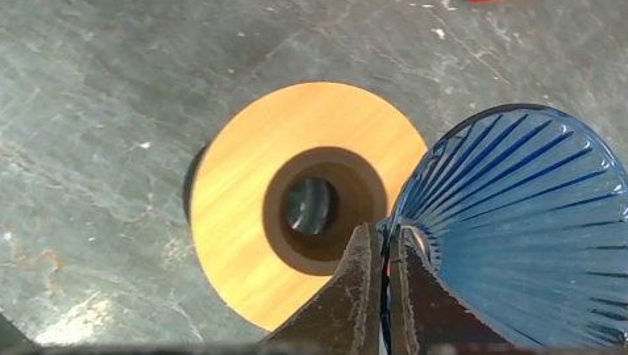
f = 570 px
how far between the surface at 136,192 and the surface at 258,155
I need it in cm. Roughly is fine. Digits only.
15
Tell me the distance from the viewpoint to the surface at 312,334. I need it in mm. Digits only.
82
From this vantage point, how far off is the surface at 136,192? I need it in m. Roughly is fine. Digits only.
0.38
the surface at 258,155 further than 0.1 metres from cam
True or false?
True
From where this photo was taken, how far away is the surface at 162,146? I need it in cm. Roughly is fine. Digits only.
38
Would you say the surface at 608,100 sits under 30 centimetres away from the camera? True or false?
False
